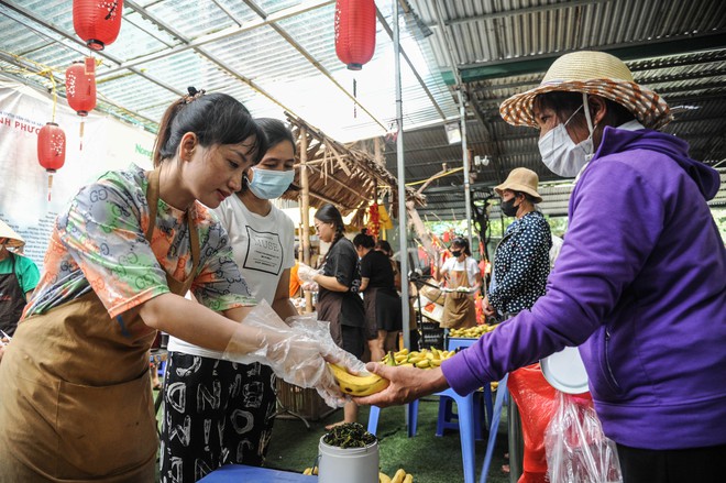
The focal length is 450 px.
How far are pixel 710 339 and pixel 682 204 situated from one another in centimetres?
35

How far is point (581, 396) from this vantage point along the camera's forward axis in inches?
79.2

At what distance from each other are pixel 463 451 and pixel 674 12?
22.6 ft

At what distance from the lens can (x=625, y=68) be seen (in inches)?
64.7

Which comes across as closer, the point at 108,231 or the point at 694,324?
the point at 694,324

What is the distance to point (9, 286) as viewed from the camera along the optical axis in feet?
15.4

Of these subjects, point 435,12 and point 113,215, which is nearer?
point 113,215

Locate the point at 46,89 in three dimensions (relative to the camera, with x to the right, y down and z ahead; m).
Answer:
(-5.66, -2.72, 8.12)

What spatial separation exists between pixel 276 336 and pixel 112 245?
576 mm

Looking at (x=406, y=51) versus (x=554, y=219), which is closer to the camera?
(x=406, y=51)

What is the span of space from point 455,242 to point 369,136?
434 cm

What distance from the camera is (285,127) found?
2635mm

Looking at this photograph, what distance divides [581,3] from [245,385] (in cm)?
674

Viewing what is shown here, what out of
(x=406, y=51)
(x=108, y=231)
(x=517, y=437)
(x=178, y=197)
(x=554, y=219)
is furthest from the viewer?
(x=554, y=219)

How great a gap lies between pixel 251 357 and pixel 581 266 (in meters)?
1.03

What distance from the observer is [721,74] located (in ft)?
27.8

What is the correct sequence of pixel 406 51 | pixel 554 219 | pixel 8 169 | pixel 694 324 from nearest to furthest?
1. pixel 694 324
2. pixel 8 169
3. pixel 406 51
4. pixel 554 219

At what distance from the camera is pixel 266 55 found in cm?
806

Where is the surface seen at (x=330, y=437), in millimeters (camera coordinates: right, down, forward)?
(-108, 651, 1510)

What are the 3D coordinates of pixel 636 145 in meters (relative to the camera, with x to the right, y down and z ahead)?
(0.78, -0.27, 1.29)

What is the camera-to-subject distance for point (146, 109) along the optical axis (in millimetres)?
10117

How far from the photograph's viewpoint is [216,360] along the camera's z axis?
212 cm

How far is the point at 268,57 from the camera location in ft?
26.7
